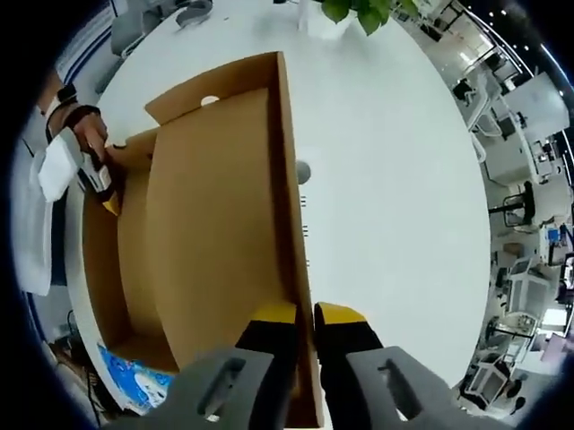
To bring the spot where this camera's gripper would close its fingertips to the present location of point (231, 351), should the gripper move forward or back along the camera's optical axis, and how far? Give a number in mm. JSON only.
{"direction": "back", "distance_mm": 70}

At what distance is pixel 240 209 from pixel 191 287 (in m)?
0.078

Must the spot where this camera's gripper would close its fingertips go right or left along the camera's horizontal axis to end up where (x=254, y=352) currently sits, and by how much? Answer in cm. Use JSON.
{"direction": "left", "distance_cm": 2.9}

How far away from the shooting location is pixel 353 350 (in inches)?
2.38

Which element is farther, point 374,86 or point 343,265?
point 374,86

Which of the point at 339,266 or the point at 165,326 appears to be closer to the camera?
the point at 165,326

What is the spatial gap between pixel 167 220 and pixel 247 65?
0.159 m

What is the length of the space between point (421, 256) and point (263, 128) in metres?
0.329

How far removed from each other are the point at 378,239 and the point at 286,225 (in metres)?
0.204

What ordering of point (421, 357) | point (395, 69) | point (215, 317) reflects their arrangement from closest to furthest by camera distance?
1. point (215, 317)
2. point (421, 357)
3. point (395, 69)

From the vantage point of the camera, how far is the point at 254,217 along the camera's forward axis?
0.436 ft

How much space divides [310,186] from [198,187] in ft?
0.553

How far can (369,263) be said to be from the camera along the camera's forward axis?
10.80 inches

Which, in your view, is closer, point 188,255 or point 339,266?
point 188,255

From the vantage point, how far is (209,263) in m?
0.131

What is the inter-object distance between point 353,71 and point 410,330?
0.570 metres

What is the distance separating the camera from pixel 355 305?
0.861 feet

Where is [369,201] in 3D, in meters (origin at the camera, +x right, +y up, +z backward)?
(0.112, 0.028, -0.287)

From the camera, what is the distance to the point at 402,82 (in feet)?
1.173

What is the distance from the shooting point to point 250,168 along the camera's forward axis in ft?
0.455

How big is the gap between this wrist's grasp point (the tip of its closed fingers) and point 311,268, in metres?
0.132

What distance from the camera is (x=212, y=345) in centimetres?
12.3

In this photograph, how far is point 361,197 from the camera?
286mm

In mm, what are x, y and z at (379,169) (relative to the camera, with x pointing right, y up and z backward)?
(138, 85, -299)

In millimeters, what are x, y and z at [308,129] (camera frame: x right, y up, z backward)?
(14, 147, -286)

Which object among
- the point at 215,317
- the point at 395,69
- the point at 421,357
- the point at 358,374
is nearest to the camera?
the point at 358,374

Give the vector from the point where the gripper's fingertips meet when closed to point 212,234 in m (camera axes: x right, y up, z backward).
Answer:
(-0.078, 0.044, -0.006)
